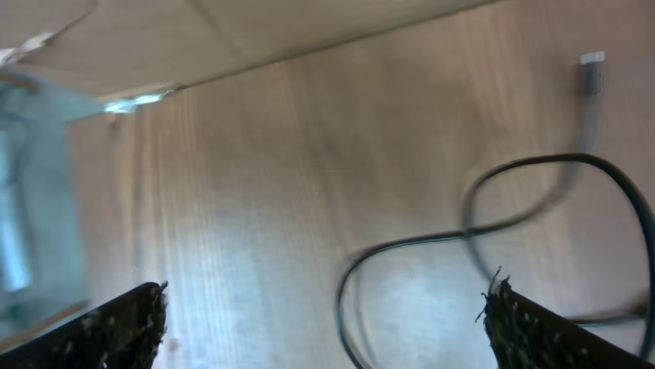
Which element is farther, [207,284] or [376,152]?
[207,284]

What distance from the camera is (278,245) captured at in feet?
0.966

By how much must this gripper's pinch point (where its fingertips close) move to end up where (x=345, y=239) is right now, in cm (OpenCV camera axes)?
(1.5, 1.2, 18.9)

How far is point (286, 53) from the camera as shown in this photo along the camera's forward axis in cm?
30.1

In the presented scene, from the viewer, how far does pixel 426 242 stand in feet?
0.891

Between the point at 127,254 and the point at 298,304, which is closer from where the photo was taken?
the point at 298,304

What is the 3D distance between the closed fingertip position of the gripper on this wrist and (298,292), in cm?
20.5

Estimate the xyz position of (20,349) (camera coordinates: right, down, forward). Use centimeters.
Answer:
(-5.5, 2.9, 5.9)

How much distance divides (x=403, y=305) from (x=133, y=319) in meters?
0.231

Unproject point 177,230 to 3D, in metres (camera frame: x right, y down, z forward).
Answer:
(-0.143, 0.042, 0.314)

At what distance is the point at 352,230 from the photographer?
28.3 cm

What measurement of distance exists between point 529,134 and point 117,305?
286 mm

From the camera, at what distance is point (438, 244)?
27.0 cm

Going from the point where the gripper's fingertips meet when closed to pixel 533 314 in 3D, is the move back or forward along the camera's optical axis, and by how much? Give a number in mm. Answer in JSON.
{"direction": "back", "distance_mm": 20}

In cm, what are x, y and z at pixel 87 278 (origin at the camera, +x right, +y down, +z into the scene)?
(-24.3, 9.4, 33.1)

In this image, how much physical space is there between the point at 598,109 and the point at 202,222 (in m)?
0.342

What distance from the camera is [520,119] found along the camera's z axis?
10.32 inches

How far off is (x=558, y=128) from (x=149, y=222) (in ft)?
1.202

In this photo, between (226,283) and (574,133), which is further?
(226,283)

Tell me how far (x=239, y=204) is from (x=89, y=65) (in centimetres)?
16.6

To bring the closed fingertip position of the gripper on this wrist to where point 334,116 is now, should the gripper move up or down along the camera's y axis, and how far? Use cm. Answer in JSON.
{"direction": "up", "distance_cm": 9.4}

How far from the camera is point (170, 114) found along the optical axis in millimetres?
320

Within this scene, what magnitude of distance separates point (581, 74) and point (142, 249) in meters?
0.410

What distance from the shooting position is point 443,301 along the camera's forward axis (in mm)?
267

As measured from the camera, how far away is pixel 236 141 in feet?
1.003
